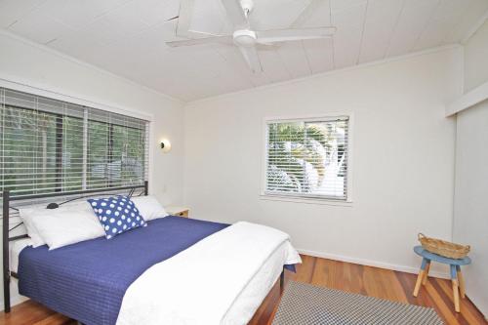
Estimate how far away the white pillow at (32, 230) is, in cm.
212.6
